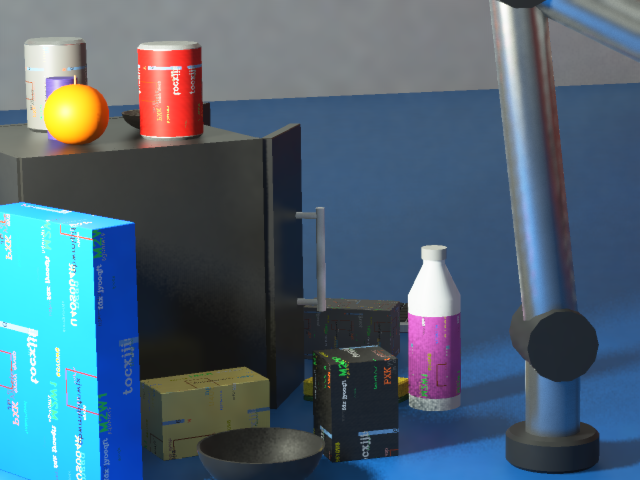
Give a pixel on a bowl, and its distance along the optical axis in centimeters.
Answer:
(261, 451), 210.3 centimeters

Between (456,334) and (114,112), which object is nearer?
(456,334)

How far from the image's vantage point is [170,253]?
2.247 m

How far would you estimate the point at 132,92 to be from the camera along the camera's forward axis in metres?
5.570

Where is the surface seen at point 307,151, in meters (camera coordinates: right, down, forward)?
(-0.029, -0.206, 4.572)

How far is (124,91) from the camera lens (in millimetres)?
5564

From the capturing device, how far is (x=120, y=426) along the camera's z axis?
2.003 meters

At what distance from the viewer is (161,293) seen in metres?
2.249

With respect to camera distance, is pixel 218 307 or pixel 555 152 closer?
pixel 555 152

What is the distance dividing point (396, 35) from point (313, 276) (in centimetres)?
270.8

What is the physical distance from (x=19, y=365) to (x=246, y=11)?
11.929 ft

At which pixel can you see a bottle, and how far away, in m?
[434, 335], 2.317 m

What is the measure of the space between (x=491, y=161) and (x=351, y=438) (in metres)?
2.297

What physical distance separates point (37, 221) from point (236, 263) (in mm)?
341

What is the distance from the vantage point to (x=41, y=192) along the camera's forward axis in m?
2.162

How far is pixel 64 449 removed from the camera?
2.032 metres

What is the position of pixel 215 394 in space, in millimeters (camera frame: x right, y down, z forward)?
(-115, 170, 2162)

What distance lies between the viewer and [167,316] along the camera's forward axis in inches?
88.87

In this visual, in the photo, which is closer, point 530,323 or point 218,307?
point 530,323
